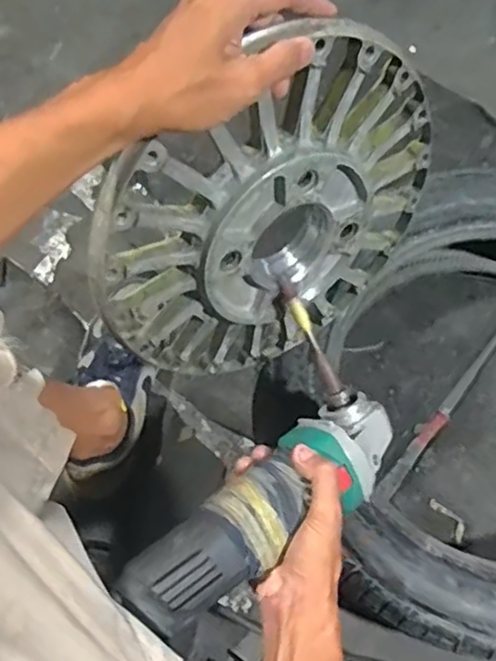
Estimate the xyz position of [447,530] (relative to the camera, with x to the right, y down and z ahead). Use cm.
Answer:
(23.6, 23.8, 75.9)

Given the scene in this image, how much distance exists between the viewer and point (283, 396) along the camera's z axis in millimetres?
654

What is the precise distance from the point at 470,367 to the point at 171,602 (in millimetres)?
534

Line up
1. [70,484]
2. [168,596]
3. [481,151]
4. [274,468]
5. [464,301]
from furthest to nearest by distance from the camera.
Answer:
[481,151], [464,301], [70,484], [274,468], [168,596]

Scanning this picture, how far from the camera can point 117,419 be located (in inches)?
27.51

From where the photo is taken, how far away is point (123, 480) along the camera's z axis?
30.33 inches

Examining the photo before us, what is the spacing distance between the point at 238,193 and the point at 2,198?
7.19 inches

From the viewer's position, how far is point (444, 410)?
2.672 ft

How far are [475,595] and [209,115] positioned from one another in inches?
18.94

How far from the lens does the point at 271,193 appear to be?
0.488 meters

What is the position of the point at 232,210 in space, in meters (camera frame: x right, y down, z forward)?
(-0.011, -0.085, 0.464)

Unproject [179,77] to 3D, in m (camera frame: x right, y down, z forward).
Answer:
(-0.038, -0.138, 0.358)

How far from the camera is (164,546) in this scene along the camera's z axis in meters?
0.455

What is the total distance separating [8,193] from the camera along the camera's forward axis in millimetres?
320

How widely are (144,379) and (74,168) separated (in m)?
0.429

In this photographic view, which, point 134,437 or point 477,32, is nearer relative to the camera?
point 134,437

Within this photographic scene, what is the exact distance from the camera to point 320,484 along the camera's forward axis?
481 millimetres

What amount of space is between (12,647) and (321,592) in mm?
216

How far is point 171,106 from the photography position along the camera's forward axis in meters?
0.366

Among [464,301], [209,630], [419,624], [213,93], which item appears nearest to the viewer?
[213,93]

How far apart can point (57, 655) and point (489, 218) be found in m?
0.616

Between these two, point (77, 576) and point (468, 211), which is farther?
point (468, 211)

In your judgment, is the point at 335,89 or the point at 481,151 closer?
the point at 335,89
